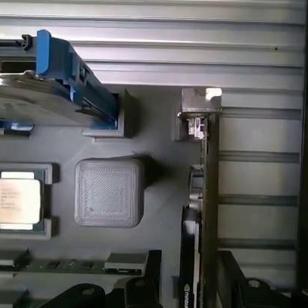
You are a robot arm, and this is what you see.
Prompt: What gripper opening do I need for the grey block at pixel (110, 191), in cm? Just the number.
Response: 2.9

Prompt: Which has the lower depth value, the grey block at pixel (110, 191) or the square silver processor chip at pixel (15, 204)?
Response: grey block

